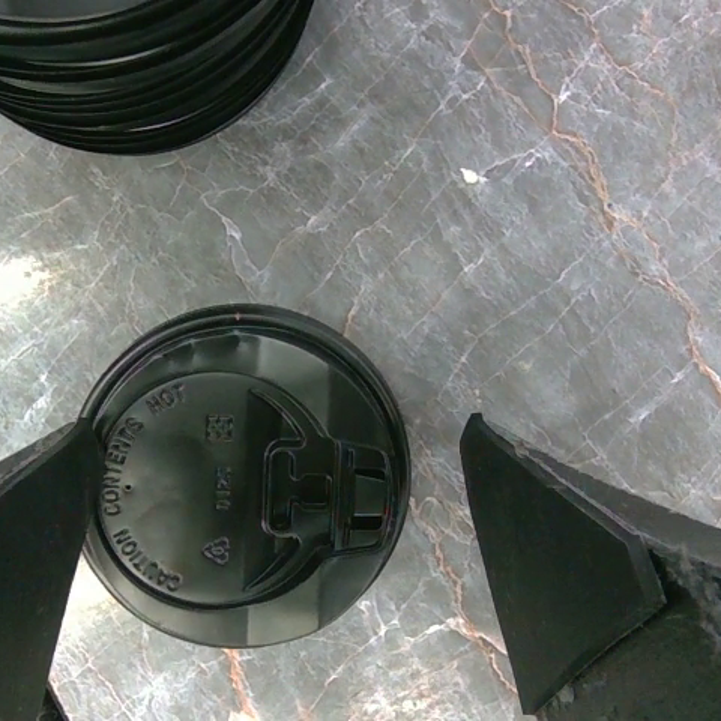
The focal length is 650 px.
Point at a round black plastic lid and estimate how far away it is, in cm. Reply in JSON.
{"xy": [242, 409], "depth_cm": 14.8}
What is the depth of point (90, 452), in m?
0.14
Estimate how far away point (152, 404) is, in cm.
14.8
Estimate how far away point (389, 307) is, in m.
0.17
